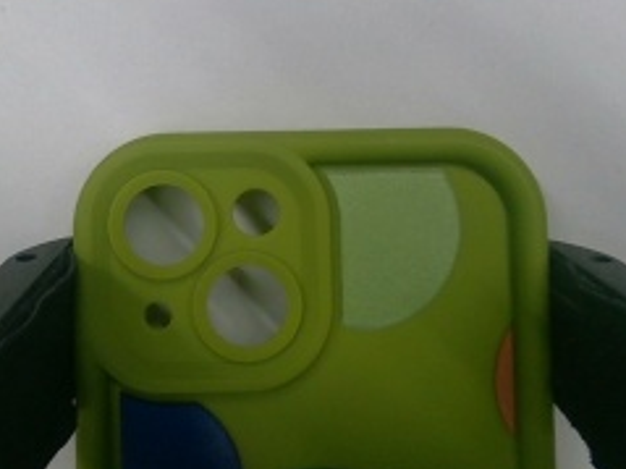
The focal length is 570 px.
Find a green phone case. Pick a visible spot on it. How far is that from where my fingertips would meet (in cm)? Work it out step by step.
Where the fingertips would meet: at (298, 266), depth ≈ 11.2 cm
Green phone case: at (313, 404), depth ≈ 8.2 cm
Ahead = object depth - fingertip depth = 8.2 - 11.2 = -3.0 cm
Right of the fingertips ≈ 0.0 cm
Down from the fingertips ≈ 1.8 cm
Straight-line distance = √(ahead² + right² + down²) = √((-3.0)² + 0.0² + 1.8²) = 3.5 cm
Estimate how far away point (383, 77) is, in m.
0.11
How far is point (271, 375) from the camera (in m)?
0.08
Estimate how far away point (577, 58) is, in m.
0.11
